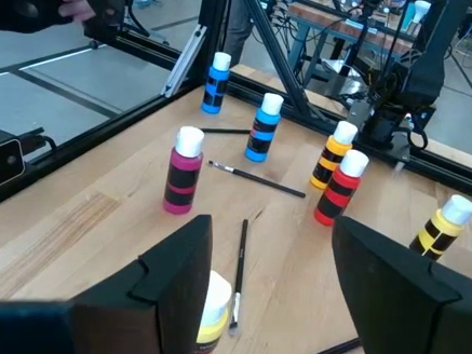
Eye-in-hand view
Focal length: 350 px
How should I move, left or right, to get my gripper in line with the yellow bottle located at (339, 141)? Reply in plain English.
=> I'm going with right.
Range to the pink black-banded bottle located at (186, 153) (inches)? Reply in plain English.
=> Around 14.0 inches.
Determine if the pink black-banded bottle located at (186, 153) is positioned left of the end effector. (yes/no)
=> Yes
Depth estimate for the yellow bottle located at (339, 141), please. Answer in inches. Reply in plain English.
=> The yellow bottle located at (339, 141) sits about 18.4 inches away.
